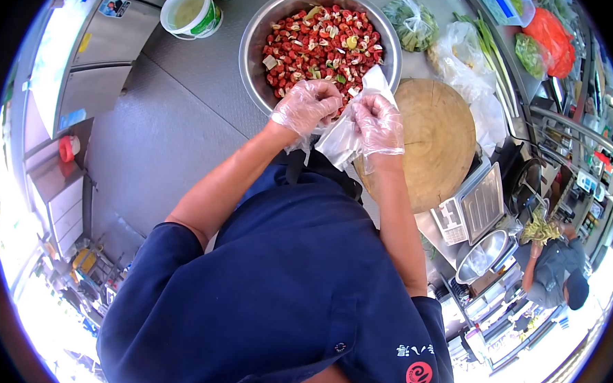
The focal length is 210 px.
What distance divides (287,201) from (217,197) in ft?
0.37

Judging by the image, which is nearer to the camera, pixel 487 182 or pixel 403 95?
pixel 403 95

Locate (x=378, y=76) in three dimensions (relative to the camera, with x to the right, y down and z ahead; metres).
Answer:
(0.110, -0.178, 0.281)

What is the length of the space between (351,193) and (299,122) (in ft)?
0.76

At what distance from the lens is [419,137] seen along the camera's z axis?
1.663ft

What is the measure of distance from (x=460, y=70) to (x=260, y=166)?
57.0 cm

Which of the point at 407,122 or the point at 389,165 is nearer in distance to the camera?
the point at 389,165

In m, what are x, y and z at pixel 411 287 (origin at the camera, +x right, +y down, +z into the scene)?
(0.186, 0.173, 0.315)

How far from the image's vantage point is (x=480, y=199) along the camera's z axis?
605 mm

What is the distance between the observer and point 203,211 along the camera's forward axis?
0.31 meters

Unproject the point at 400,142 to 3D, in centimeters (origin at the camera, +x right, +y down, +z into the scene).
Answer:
(14.2, -7.3, 29.3)

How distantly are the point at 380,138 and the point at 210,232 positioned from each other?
1.043ft

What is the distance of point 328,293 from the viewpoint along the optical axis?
8.31 inches

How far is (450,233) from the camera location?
739 millimetres

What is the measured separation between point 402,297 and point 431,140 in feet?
1.49

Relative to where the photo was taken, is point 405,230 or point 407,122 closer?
point 405,230

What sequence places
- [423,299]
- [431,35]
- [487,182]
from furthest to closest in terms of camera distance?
[487,182]
[431,35]
[423,299]

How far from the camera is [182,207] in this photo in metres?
0.31

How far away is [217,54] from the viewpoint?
1062 mm

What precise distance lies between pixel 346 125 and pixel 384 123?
0.06 metres

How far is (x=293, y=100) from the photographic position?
0.29m

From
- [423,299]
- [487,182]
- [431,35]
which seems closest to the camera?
[423,299]

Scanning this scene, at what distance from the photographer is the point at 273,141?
1.015 feet
